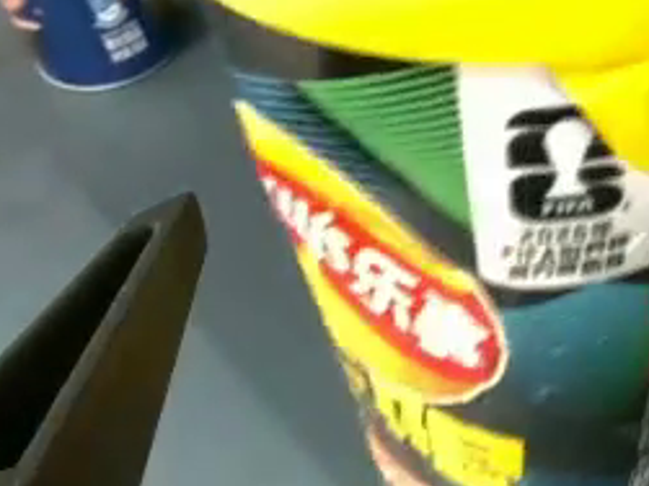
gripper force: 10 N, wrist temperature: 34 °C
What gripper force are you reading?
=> My gripper force reads 10 N.
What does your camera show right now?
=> A chips can with a yellow top stands close to a dark gripper finger on a gray surface, with part of a blue object in the background.
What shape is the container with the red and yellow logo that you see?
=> It is cylindrical.
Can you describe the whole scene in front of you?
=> A dark gripper finger reaches in from the lower left over a plain gray surface. On the right is a colorful can with a red and yellow logo, a FIFA emblem and something bright yellow at its top. Part of a blue object with white markings is visible at the upper left.
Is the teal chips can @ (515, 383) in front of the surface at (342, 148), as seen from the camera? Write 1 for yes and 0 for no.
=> 0
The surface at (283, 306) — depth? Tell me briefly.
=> Measured from the camera, the surface at (283, 306) is 29.1 centimeters away.
